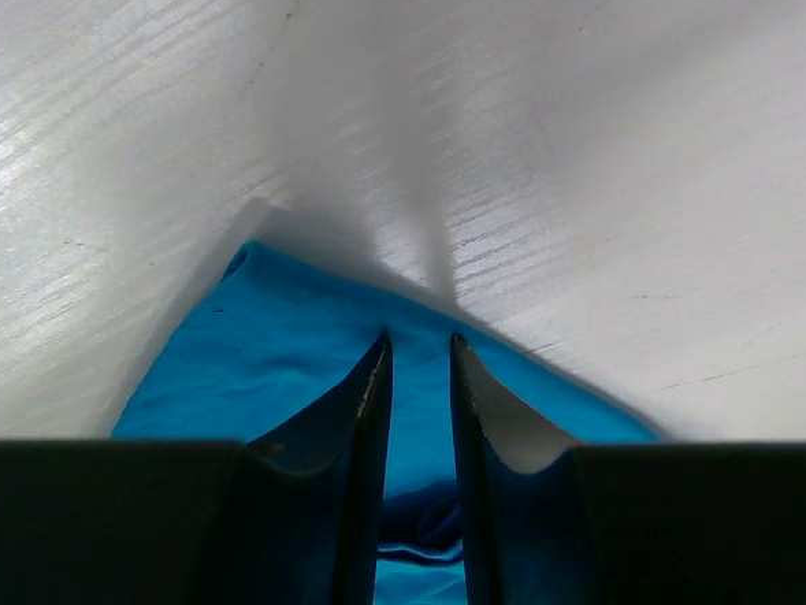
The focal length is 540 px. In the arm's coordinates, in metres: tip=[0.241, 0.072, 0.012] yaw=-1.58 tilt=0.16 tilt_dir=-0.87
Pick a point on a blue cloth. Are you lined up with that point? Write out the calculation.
Blue cloth: at (242, 366)
Spot straight below the gripper: (417, 340)
Error right in the image ≈ -0.048 m
Error up in the image ≈ -0.001 m
Image right, in the arm's axes = (cos(yaw), sin(yaw)) = (cos(-1.58), sin(-1.58)) = (-0.009, -1.000)
Image up, in the arm's axes = (-sin(yaw), cos(yaw)) = (1.000, -0.009)
Move = error right × image right + error up × image up = -0.048 × (-0.009, -1.000) + (-0.001) × (1.000, -0.009) = (-0.001, 0.048) m
Goal = tip + move = (0.241, 0.072) + (-0.001, 0.048) = (0.240, 0.120) m
Length of the move = √((-0.001)² + 0.048²) = 0.048 m
Lined up (within 0.02 m)? 0.048 ≥ 0.02, so no
